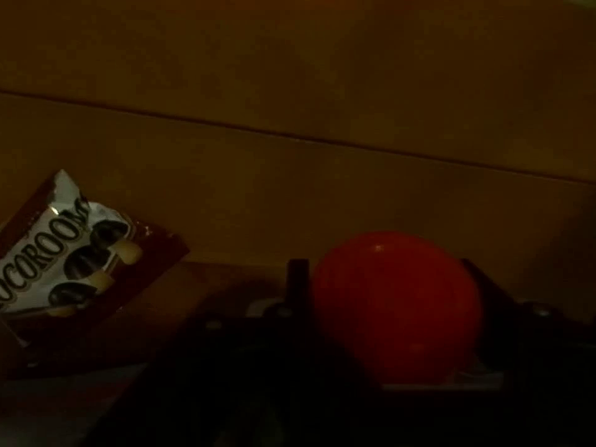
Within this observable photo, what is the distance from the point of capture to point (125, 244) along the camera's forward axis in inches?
8.18

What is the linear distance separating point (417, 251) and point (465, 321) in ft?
0.089

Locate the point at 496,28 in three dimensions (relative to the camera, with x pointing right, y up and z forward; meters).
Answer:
(0.087, 0.085, 0.199)

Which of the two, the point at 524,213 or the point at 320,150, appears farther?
the point at 524,213

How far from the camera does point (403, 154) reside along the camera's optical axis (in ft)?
0.756

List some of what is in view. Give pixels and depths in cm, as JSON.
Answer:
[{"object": "bottle", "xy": [395, 310], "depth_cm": 13.1}]

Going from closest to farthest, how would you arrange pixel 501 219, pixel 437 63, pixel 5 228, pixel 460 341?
pixel 460 341 < pixel 5 228 < pixel 437 63 < pixel 501 219

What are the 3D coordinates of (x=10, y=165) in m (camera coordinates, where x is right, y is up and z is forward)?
(-0.126, 0.025, 0.199)

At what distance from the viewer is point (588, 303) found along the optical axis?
328 millimetres

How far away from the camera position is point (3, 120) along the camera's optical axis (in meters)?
0.187

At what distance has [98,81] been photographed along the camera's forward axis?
18.5 cm

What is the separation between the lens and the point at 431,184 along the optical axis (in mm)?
244

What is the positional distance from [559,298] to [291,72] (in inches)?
9.94

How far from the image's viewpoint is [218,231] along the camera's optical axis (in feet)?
0.783

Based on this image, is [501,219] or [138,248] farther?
[501,219]

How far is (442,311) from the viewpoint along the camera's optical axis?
132 mm

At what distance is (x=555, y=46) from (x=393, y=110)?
0.257ft

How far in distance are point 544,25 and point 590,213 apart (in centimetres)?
13.0
